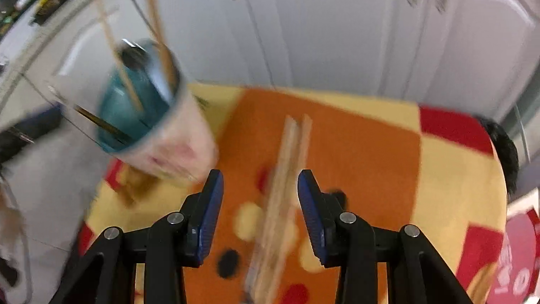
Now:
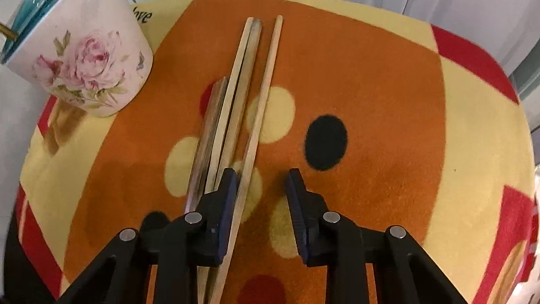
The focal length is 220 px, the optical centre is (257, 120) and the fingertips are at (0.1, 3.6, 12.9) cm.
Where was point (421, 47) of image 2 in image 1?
[408, 131]
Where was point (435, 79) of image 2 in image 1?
[415, 156]
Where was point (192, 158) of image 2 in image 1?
[254, 217]
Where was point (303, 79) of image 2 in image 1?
[323, 165]
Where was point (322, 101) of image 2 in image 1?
[334, 180]
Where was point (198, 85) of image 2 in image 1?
[252, 166]
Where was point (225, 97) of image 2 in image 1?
[274, 178]
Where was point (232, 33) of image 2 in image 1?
[275, 127]
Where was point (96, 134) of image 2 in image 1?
[175, 200]
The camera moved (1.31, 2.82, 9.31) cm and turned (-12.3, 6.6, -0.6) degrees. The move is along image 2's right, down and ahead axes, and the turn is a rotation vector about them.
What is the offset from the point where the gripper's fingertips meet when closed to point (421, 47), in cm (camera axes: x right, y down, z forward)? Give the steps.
In image 1: (408, 131)
Lens distortion: too large to triangulate
Depth ≈ 14.9 cm
Right of the camera ≈ 14.8 cm
Down from the camera ≈ -6.5 cm
From the fingertips = (right, down, depth) - fingertips = (14.8, -6.5, 14.9) - (0.1, 3.6, 12.9) = (14.7, -10.1, 2.0) cm
Would the fingertips close on that exact spot? no
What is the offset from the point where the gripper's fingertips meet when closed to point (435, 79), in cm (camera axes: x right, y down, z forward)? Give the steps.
In image 1: (415, 156)
Lens distortion: too large to triangulate
Depth ≈ 13.5 cm
Right of the camera ≈ 14.8 cm
Down from the camera ≈ -3.4 cm
From the fingertips = (right, down, depth) - fingertips = (14.8, -3.4, 13.5) - (0.1, 3.6, 12.9) = (14.7, -7.0, 0.6) cm
Would the fingertips close on that exact spot? no
